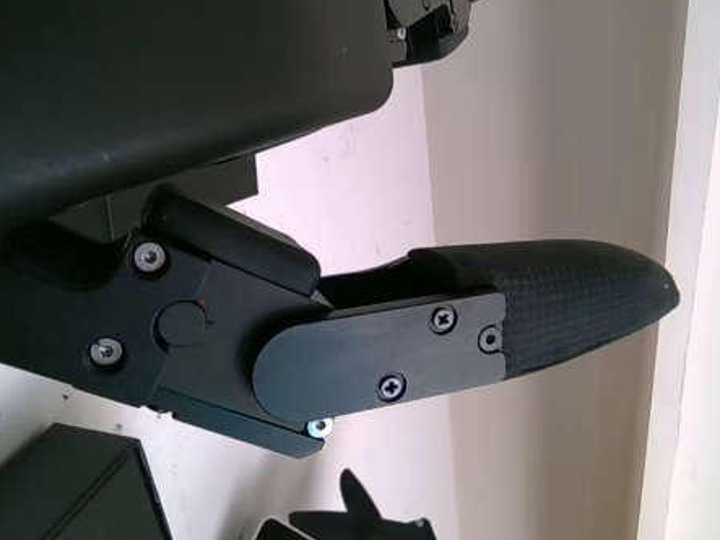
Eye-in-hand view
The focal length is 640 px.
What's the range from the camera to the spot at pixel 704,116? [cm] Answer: 32.6 centimetres
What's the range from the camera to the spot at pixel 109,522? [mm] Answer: 139 millimetres
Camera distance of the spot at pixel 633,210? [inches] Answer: 14.8 inches
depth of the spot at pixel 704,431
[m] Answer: 0.447 metres
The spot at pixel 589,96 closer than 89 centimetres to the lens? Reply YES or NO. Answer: YES
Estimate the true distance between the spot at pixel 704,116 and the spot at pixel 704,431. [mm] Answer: 231 millimetres
